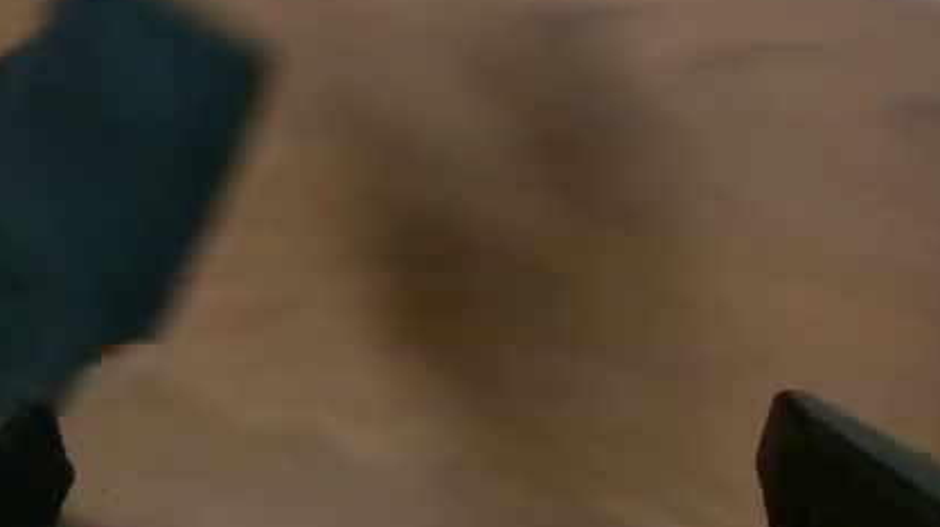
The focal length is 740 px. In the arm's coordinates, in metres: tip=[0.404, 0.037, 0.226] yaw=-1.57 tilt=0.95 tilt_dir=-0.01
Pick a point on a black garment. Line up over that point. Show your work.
Black garment: pixel (66, 163)
Where the gripper would land: (383, 523)
Error right in the picture ≈ -0.148 m
Error up in the picture ≈ 0.145 m
Picture right, in the arm's axes = (cos(yaw), sin(yaw)) = (cos(-1.57), sin(-1.57)) = (0.001, -1.000)
Picture up, in the arm's axes = (-sin(yaw), cos(yaw)) = (1.000, 0.001)
Move = error right · picture right + error up · picture up = -0.148 · (0.001, -1.000) + 0.145 · (1.000, 0.001) = (0.145, 0.148) m
New position = tip + move = (0.404, 0.037) + (0.145, 0.148) = (0.549, 0.185) m
Length of the move = √(0.145² + 0.148²) = 0.207 m
Lined up already (within 0.02 m)? 0.207 ≥ 0.02, so no
